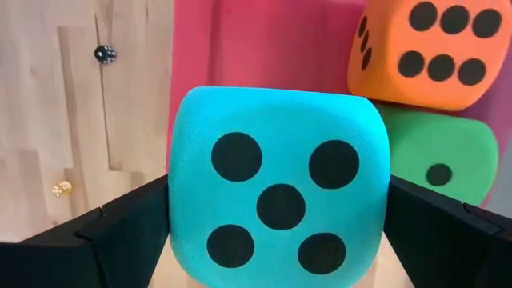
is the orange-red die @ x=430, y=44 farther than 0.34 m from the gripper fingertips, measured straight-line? no
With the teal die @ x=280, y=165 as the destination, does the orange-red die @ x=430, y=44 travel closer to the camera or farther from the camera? closer
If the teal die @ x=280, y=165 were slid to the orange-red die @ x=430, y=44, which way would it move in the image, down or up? up
